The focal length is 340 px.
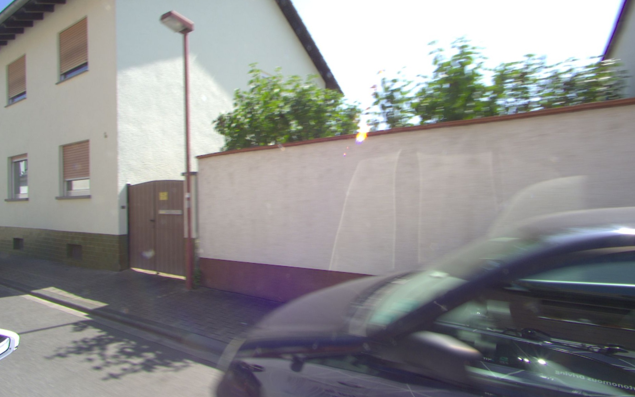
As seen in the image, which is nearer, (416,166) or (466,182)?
(466,182)

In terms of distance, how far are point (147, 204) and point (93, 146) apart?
86.7 inches

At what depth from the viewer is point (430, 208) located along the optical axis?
12.7 feet

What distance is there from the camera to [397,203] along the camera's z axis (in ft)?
13.4

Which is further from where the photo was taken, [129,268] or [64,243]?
[64,243]

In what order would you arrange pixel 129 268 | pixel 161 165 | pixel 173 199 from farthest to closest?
pixel 161 165
pixel 129 268
pixel 173 199

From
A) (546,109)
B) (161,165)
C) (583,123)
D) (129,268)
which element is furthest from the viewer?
(161,165)

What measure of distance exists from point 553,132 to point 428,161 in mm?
1212

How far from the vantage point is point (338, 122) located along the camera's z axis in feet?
19.0

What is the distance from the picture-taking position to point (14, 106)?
1041cm

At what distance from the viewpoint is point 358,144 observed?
14.3 feet

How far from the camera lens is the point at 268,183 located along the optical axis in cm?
509

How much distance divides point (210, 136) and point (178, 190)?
3225 mm

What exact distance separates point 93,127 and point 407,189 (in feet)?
24.4

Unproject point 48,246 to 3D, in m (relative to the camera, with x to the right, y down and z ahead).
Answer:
(-7.24, 1.23, 9.09)

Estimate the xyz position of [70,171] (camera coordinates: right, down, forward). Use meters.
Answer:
(-6.24, -0.64, 8.55)

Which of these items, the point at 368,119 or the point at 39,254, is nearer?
the point at 368,119

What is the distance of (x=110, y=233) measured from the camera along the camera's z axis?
735 centimetres

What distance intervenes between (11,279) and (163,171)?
3.63m

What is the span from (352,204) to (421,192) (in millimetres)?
886

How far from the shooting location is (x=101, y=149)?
7600 millimetres

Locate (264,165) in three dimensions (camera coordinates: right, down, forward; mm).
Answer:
(-796, -477, 5123)

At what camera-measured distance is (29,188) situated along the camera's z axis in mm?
10620
